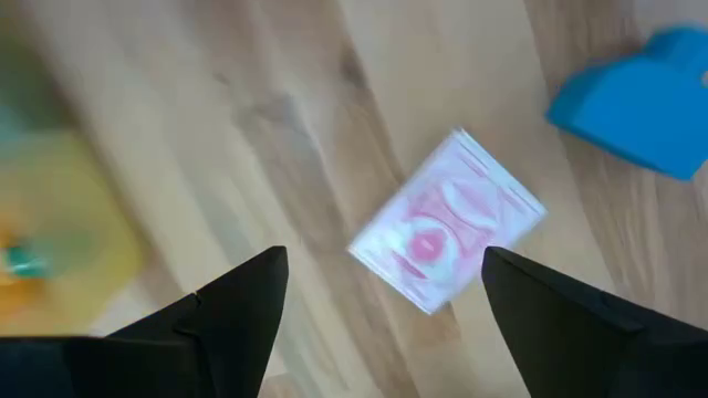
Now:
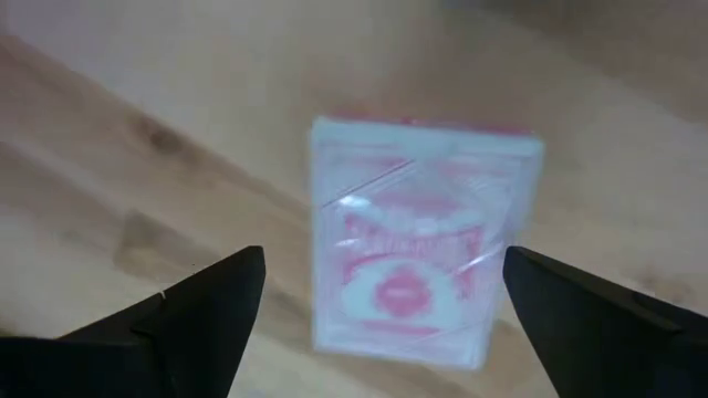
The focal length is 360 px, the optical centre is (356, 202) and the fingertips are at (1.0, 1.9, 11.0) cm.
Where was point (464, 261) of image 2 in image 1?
[470, 244]
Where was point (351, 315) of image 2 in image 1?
[387, 242]
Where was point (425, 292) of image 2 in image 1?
[439, 251]
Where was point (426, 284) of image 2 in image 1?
[443, 247]
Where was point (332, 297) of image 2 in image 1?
[387, 225]
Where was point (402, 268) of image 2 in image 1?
[438, 231]
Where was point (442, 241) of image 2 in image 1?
[469, 228]
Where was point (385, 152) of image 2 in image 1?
[480, 165]
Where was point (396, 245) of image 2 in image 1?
[446, 217]
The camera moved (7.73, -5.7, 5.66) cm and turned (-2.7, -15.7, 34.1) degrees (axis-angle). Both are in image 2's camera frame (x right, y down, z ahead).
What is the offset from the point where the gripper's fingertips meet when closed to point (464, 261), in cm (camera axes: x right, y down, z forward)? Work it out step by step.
In image 1: (470, 244)
Lens distortion: small
Without the rotation = (470, 244) rotated by (2.7, 15.7, -34.1) degrees = (586, 120)
Shift in y = 120 − 261 = -141 px
Pixels from centre = 120 − 202 = -82 px
Depth = (focal length × move down − pixels from centre × move ahead) / shift = (360 × (-5.7) − (-82) × 5.66) / (-141) = (-2052 − (-464.12)) / (-141) = -1587.88 / (-141) = 11.3 cm
Right of the camera = (x − centre x) × depth / focal length = (464 − 356) × 11.3 / 360 = 3.4 cm
Down from the camera = (y − centre y) × depth / focal length = (261 − 202) × 11.3 / 360 = 1.9 cm
From the fingertips = (right, down, depth) − fingertips = (3.4, 1.9, 11.3) − (1.0, 1.9, 11.0) = (2.4, 0.0, 0.3) cm
If I closed now, would that point be between the fingertips? maybe
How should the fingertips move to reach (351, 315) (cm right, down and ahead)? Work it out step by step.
In image 1: (387, 242)
Lens distortion: small
Without the rotation = (387, 242) rotated by (2.7, 15.7, -34.1) degrees = (499, 172)
Shift in x = 499 − 351 = 148 px
Pixels from centre = 499 − 356 = 143 px
Depth = (focal length × move right − pixels from centre × move ahead) / shift = (360 × 7.73 − 143 × 5.66) / 148 = (2782.8 − 809.38) / 148 = 1973.42 / 148 = 13.3 cm
Right of the camera = (x − centre x) × depth / focal length = (351 − 356) × 13.3 / 360 = -0.2 cm
Down from the camera = (y − centre y) × depth / focal length = (315 − 202) × 13.3 / 360 = 4.2 cm
From the fingertips = (right, down, depth) − fingertips = (-0.2, 4.2, 13.3) − (1.0, 1.9, 11.0) = (-1.2, 2.3, 2.3) cm
If I closed now, would that point be between the fingertips? no
